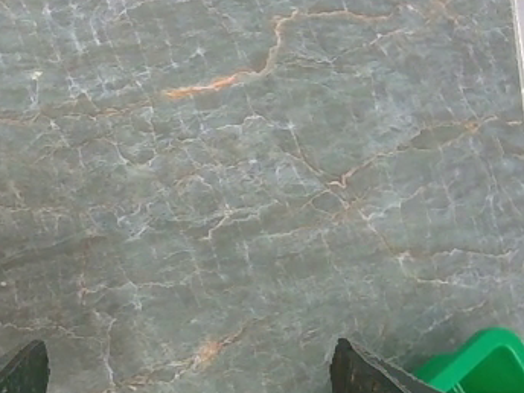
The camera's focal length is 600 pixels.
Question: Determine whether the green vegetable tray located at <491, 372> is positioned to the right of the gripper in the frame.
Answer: Yes.

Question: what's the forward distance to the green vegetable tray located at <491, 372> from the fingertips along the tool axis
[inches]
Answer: 4.4

